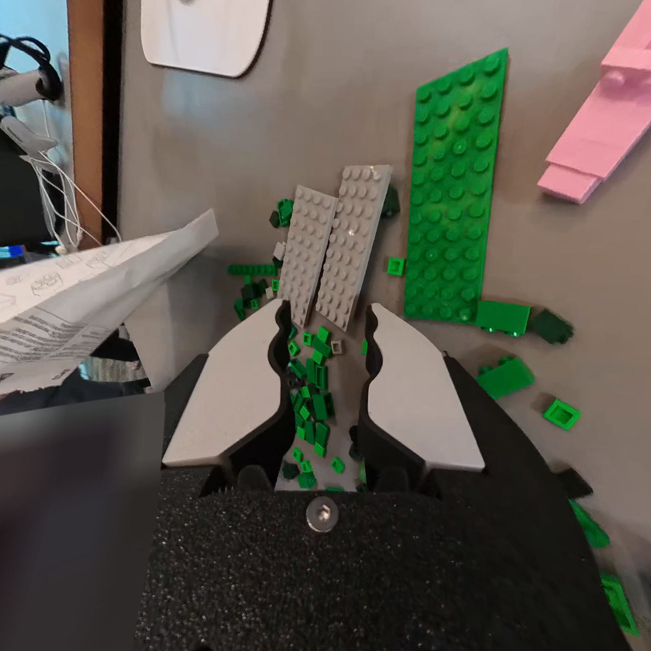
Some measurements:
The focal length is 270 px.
Q: What is the distance between the camera and the point at (14, 60)? [cm]
A: 51.9 centimeters
Q: How far from the camera would you say the point at (425, 466) is? [cm]
A: 6.1 centimeters
Q: How much more distant than the point at (531, 73) is the point at (176, 74)? [cm]
A: 16.1 centimeters
Q: how far away is the point at (291, 32) from the camera in this shot
[cm]
A: 15.8 centimeters
Q: distance from camera to the point at (124, 157)? [cm]
A: 38.2 centimeters
Q: Does the point at (333, 221) lie beyond 6 centimeters of the camera? (yes/no)
A: yes
Q: If I drew a straight line from the point at (333, 221) to the point at (124, 157), how long would it be? [cm]
A: 40.9 centimeters
Q: I'd like to know the distance between the point at (14, 60) and the point at (291, 32). [cm]
A: 75.4 centimeters
